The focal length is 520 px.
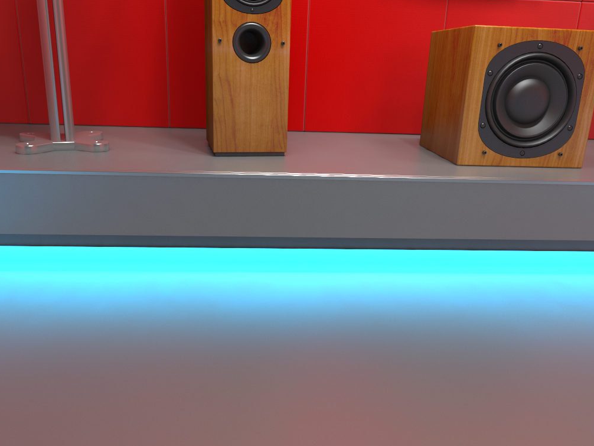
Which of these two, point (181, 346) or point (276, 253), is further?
point (276, 253)

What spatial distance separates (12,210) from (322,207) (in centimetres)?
71

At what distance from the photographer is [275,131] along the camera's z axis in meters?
1.44

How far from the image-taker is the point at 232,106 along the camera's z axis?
4.56ft

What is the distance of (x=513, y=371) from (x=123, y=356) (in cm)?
69

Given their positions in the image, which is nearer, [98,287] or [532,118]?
[98,287]

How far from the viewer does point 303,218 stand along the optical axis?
125 centimetres

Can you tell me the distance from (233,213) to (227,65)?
404 mm

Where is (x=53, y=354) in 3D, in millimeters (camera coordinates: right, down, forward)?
(-428, 231, 921)

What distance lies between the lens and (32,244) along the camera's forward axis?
4.70 feet

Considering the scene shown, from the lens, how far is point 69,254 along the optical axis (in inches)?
54.2

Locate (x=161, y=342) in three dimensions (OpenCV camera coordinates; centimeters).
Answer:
(-25, 22, 97)

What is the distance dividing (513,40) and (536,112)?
0.66 ft

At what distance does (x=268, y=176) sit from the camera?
1216 mm

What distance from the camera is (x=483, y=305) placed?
1171 millimetres

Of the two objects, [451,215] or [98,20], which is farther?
[98,20]

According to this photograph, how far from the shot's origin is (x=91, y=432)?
74cm

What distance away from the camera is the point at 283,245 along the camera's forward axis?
1483 mm

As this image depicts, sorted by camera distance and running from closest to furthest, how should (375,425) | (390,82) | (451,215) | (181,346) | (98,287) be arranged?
(375,425)
(181,346)
(98,287)
(451,215)
(390,82)

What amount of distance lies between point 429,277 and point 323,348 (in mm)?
453

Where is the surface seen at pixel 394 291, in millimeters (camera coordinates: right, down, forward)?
(229, 161, 1227)

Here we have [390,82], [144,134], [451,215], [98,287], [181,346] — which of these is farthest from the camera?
[390,82]

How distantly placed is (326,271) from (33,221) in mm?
703
